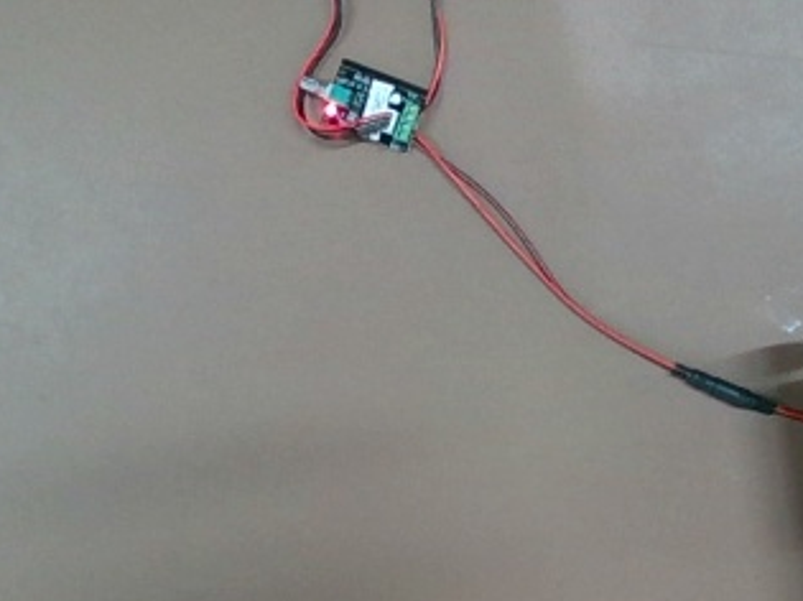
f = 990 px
The breadth of the small circuit board located at (376, 98) is about 1.4 in.
The length of the small circuit board located at (376, 98) is about 2.0 in.
From the viewpoint of this photo, the small circuit board located at (376, 98) is 20.6 in away.
